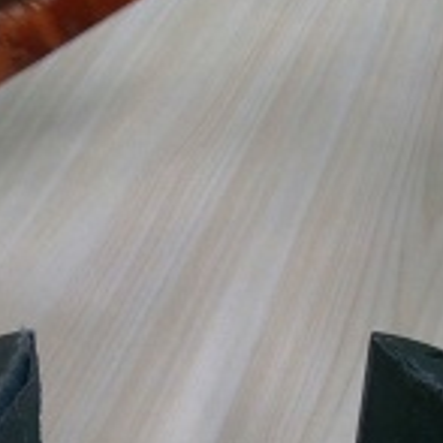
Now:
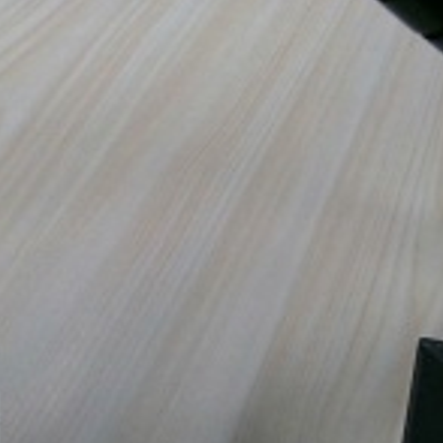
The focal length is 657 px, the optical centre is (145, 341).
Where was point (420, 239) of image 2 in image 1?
[405, 248]
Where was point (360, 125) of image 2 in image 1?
[344, 122]
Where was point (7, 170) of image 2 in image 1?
out of view
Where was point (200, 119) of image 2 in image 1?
[176, 117]
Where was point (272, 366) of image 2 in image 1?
[249, 390]
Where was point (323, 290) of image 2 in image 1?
[304, 306]
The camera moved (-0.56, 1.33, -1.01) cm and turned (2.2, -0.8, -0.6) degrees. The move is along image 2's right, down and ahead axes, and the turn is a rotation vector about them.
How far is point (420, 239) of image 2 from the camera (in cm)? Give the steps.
Same point in image 1: (405, 248)
Lens distortion: small
With the camera's turn undone = (405, 248) rotated by (-2.2, 0.8, 0.6) degrees = (415, 276)
Parallax in y = 276 - 239 = 37 px
Pixels from centre = 276 - 341 = -65 px
Depth = (focal length · move down - pixels from centre · move ahead) / parallax = (657 · 1.33 - (-65) · (-1.01)) / 37 = (873.81 - 65.65) / 37 = 808.16 / 37 = 21.8 cm
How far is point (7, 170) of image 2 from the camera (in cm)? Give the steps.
Same point in image 1: out of view, so can't triangulate
Estimated depth ≈ 23.2 cm
